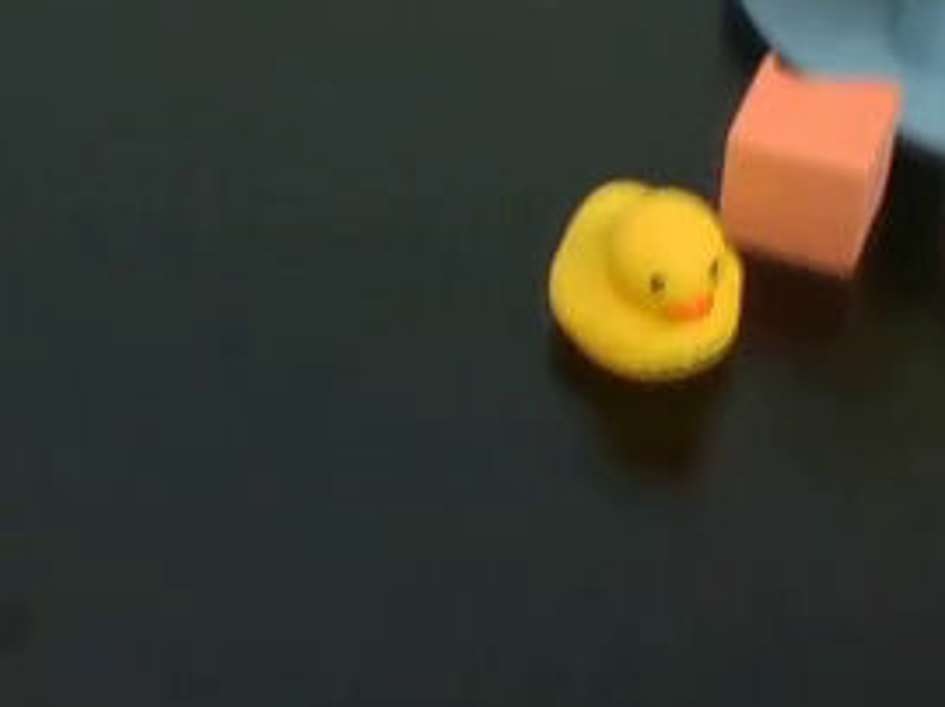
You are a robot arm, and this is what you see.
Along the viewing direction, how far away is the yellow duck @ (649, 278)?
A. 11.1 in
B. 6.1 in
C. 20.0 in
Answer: C.
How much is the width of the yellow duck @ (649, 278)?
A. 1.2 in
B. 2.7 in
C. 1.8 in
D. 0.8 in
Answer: C.
